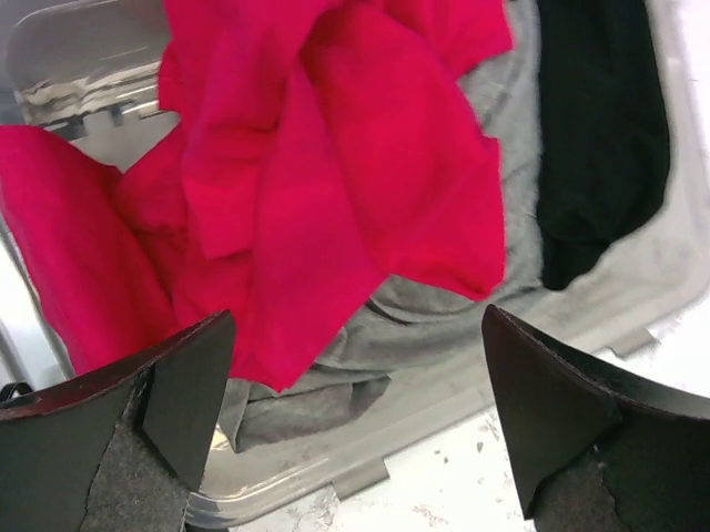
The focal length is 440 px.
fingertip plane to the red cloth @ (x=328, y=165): 10.1 cm
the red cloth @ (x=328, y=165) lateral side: left
